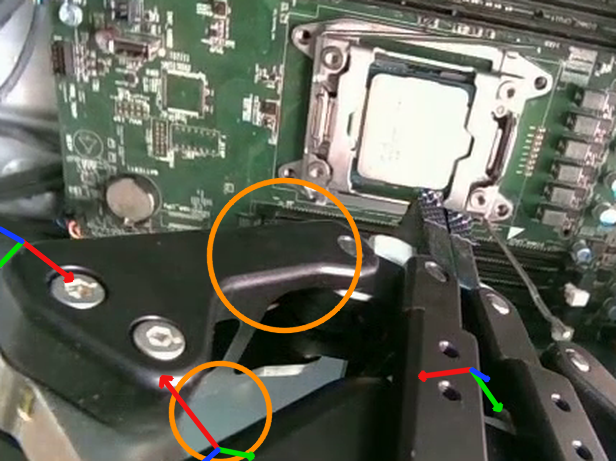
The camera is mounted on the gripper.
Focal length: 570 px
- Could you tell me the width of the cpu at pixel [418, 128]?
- 4.4 cm
